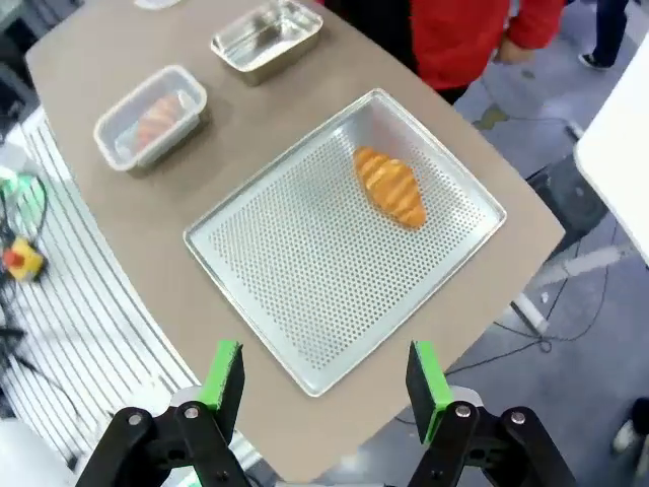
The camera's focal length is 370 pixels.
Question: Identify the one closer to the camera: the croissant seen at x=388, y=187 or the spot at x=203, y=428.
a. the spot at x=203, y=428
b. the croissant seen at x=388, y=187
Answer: a.

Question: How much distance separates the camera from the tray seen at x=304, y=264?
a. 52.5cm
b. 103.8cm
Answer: a.

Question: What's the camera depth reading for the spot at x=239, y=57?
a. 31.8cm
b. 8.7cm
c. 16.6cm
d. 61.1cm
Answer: d.

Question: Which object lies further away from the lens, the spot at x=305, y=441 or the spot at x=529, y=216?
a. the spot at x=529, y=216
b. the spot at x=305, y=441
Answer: a.

